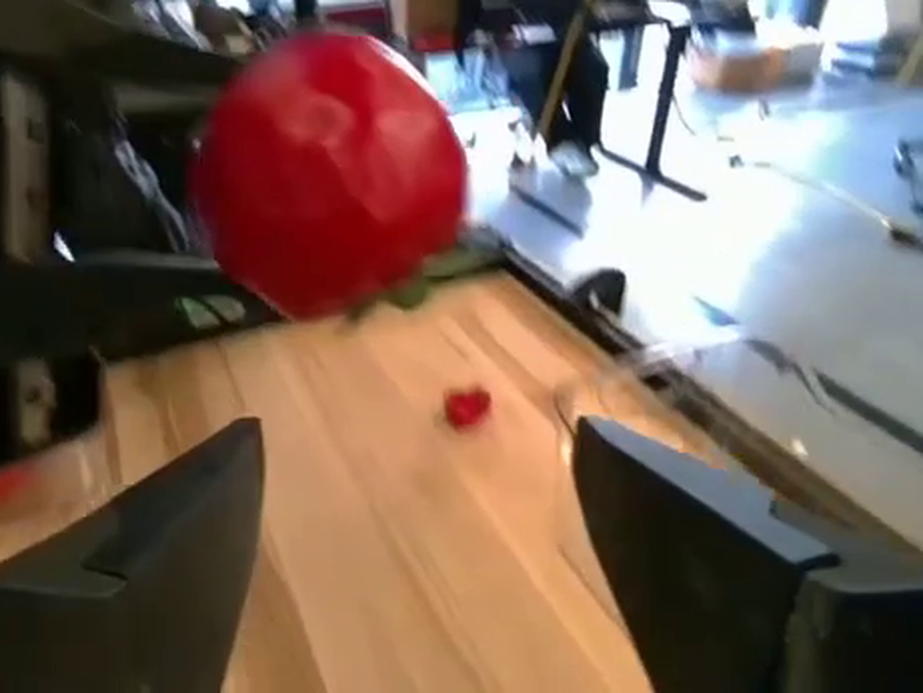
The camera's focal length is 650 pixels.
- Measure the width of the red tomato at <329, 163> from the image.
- Maybe 0.058 m.
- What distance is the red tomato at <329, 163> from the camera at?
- Somewhere near 0.133 m.
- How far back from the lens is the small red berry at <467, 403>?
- Its depth is about 0.493 m.
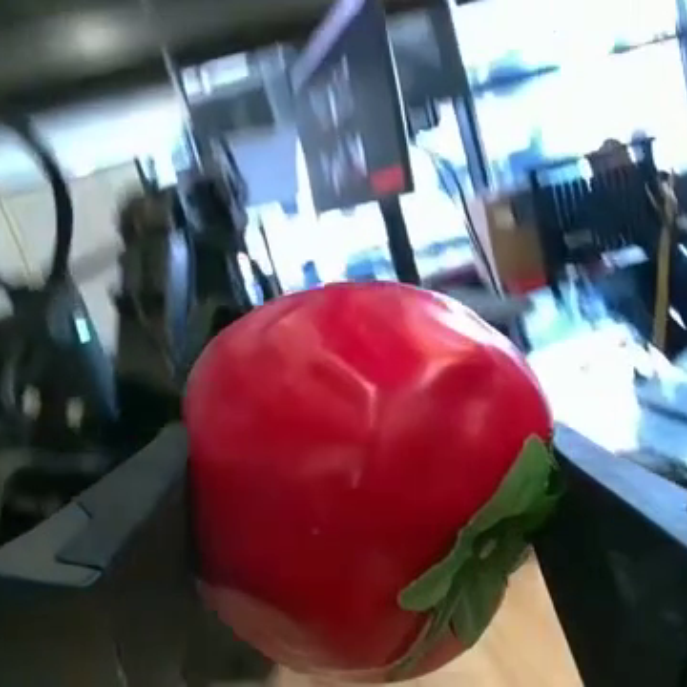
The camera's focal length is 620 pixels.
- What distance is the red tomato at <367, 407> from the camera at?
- Somewhere near 0.086 m.
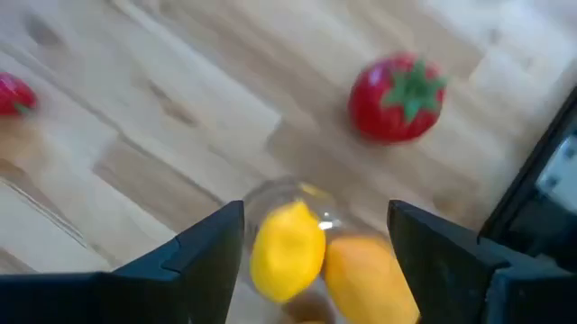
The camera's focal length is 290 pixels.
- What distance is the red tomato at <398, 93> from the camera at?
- Somewhere near 0.201 m.
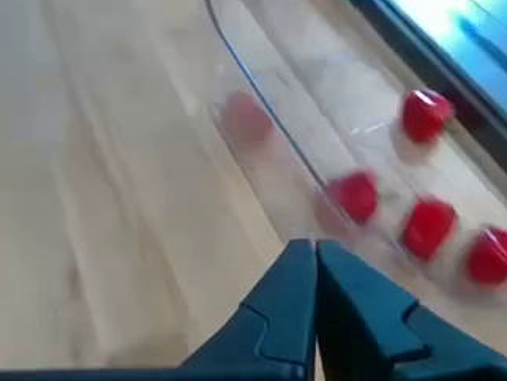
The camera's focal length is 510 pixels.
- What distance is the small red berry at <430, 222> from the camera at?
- Somewhere near 0.286 m.
